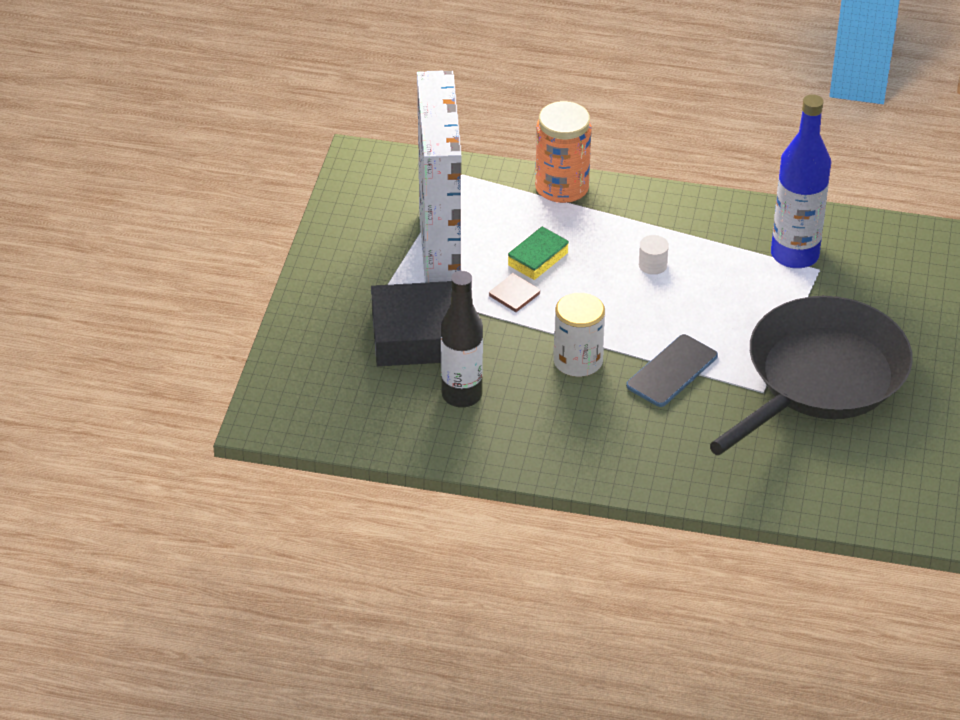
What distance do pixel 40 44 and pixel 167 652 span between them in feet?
5.86

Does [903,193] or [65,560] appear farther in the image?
[903,193]

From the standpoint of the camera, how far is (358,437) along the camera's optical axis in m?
3.77

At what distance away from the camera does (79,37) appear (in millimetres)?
5824

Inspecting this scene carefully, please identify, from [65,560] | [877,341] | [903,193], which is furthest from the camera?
[903,193]

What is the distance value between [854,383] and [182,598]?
1.41 metres

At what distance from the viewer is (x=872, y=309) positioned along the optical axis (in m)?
3.90

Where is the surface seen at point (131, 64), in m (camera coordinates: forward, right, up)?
(5.755, -0.770, 0.652)

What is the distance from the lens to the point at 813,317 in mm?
3927

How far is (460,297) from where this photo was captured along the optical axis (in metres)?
3.69

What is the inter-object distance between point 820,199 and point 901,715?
102.7cm

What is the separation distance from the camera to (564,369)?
12.656 ft

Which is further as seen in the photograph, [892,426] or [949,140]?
[949,140]

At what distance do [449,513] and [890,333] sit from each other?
1.18 m

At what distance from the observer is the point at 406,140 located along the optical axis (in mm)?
5572

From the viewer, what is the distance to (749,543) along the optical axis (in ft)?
15.61

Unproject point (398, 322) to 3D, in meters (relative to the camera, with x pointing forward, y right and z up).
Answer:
(3.868, -0.121, 0.056)
